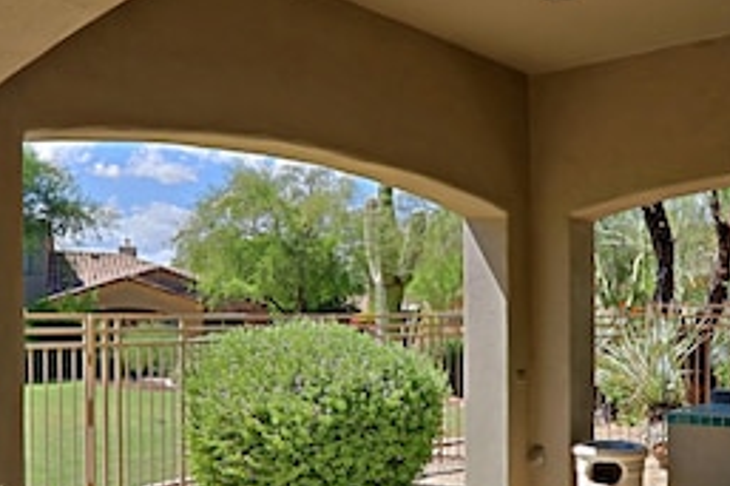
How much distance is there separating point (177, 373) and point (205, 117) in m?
3.18

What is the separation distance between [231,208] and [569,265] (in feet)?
61.2

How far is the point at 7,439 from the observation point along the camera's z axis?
3366 mm

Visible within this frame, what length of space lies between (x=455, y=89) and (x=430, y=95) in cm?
27

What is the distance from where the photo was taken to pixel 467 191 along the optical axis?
566 cm

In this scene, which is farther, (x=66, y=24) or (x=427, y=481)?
(x=427, y=481)

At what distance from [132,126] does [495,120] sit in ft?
9.01

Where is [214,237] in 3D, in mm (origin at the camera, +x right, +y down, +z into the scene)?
(-3970, -95, 24100)

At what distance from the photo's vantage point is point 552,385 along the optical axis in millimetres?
5995

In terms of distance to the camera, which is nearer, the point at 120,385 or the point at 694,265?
the point at 120,385

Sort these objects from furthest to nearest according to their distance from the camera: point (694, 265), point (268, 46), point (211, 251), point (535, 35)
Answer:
point (211, 251) → point (694, 265) → point (535, 35) → point (268, 46)

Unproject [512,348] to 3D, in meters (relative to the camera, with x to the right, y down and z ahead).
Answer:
(1.03, 0.73, 5.93)

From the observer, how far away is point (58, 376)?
643 centimetres

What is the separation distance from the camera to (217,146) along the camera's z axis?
4451mm

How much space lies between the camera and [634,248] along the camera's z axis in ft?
44.3

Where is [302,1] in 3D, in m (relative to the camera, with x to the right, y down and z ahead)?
(-0.31, -1.25, 4.75)

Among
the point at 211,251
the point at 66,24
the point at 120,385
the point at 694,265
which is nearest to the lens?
the point at 66,24

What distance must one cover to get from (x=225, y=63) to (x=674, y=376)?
707 centimetres

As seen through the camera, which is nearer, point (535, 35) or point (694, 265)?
point (535, 35)

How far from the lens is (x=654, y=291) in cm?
1214

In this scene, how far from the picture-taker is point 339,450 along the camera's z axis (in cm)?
629

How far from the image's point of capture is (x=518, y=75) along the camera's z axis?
6.11 m

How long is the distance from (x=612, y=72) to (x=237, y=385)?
3414mm
